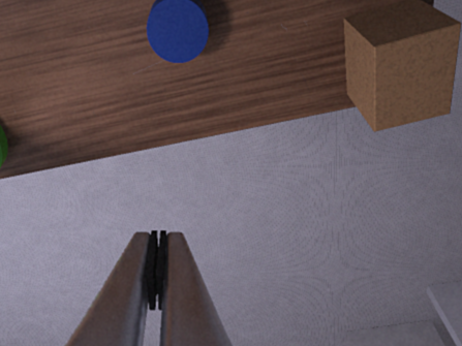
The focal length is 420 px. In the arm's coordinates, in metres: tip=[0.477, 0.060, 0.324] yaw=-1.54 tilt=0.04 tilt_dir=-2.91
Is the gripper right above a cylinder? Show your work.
Cylinder: at (178, 26)
Spot straight below the gripper: (177, 21)
Error right in the picture ~ 0.001 m
Error up in the picture ~ -0.003 m
Picture right, in the arm's axes = (cos(yaw), sin(yaw)) = (cos(-1.54), sin(-1.54)) = (0.031, -1.000)
Picture up, in the arm's axes = (-sin(yaw), cos(yaw)) = (1.000, 0.031)
Move = error right * picture right + error up * picture up = 0.001 * (0.031, -1.000) + (-0.003) * (1.000, 0.031) = (-0.003, -0.001) m
Target = tip + move = (0.477, 0.060) + (-0.003, -0.001) = (0.474, 0.059) m
Distance to move = sqrt((-0.003)**2 + (-0.001)**2) = 0.003 m
Lined up (within 0.02 m)? 0.003 < 0.02, so yes
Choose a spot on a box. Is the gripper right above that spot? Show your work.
Box: at (401, 62)
Spot straight below the gripper: (177, 21)
Error right in the picture ~ 0.164 m
Error up in the picture ~ -0.013 m
Picture right, in the arm's axes = (cos(yaw), sin(yaw)) = (cos(-1.54), sin(-1.54)) = (0.031, -1.000)
Picture up, in the arm's axes = (-sin(yaw), cos(yaw)) = (1.000, 0.031)
Move = error right * picture right + error up * picture up = 0.164 * (0.031, -1.000) + (-0.013) * (1.000, 0.031) = (-0.008, -0.164) m
Target = tip + move = (0.477, 0.060) + (-0.008, -0.164) = (0.469, -0.104) m
Distance to move = sqrt((-0.008)**2 + (-0.164)**2) = 0.164 m
Lined up (within 0.02 m)? 0.164 >= 0.02, so no
